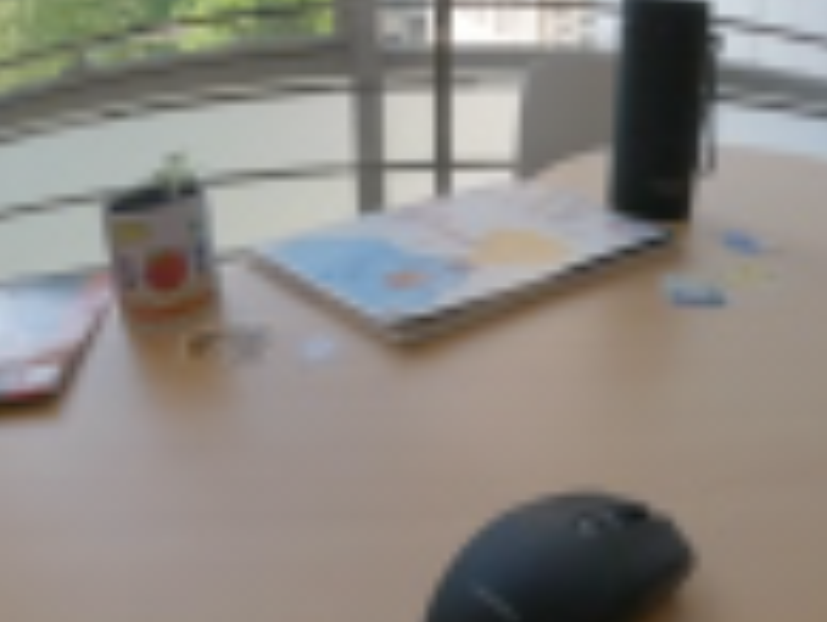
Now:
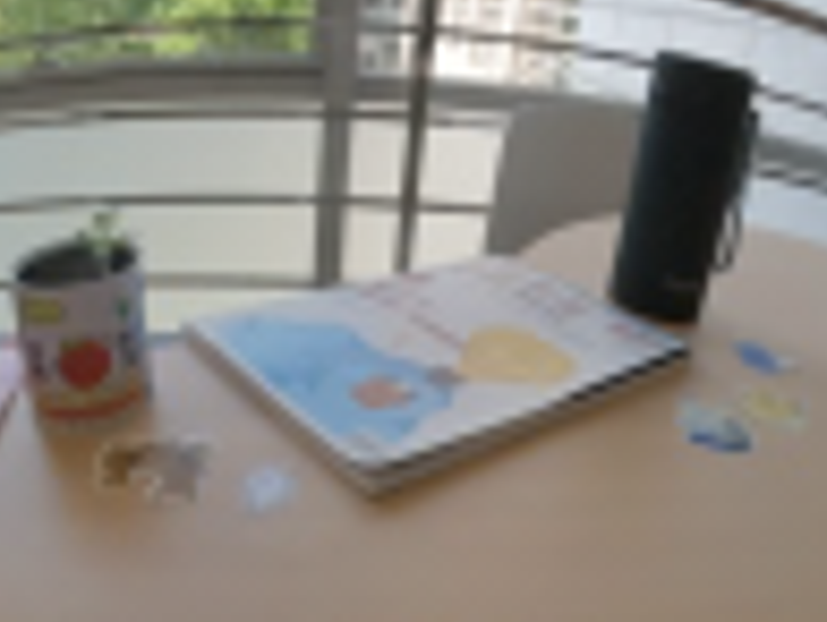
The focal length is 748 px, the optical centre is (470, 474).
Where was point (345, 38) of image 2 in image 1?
[366, 17]
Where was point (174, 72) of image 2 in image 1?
[204, 65]
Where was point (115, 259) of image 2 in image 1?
[185, 191]
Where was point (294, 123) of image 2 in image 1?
[326, 99]
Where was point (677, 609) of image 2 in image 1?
[650, 410]
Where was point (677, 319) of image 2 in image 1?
[669, 217]
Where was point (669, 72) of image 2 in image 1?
[634, 8]
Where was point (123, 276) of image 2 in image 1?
[194, 201]
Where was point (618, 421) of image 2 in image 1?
[609, 290]
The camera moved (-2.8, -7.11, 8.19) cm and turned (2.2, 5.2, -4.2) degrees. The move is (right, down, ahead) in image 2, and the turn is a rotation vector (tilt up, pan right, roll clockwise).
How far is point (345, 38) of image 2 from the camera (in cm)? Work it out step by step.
In image 1: (366, 17)
Lens distortion: too large to triangulate
Depth by eye: about 141.1 cm
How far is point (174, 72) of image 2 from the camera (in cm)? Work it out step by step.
In image 1: (204, 65)
Lens distortion: too large to triangulate
Depth by eye: about 142.1 cm
